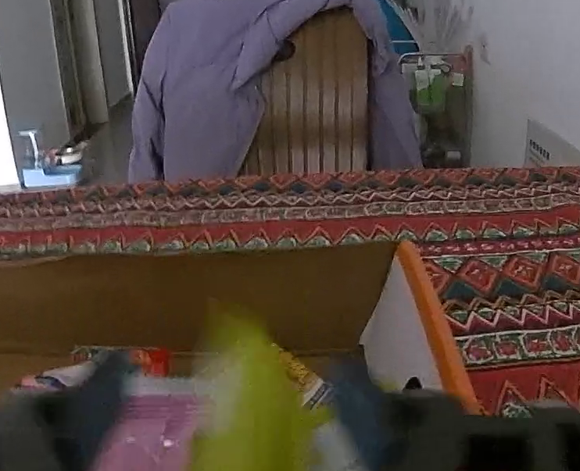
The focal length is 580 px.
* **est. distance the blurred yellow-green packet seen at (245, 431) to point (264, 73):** 105 cm
